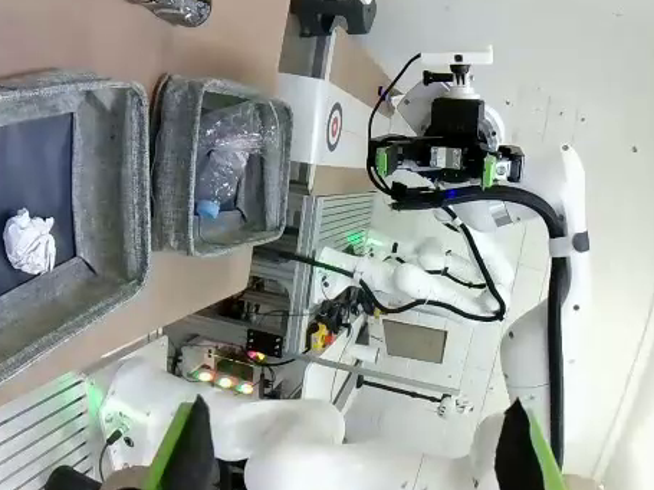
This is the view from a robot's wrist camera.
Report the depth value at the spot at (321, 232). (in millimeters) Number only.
2019

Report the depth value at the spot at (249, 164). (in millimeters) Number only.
756

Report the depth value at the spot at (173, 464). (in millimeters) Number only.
107

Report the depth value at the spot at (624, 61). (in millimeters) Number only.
3160

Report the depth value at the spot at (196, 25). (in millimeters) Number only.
536

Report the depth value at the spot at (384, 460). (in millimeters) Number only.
672

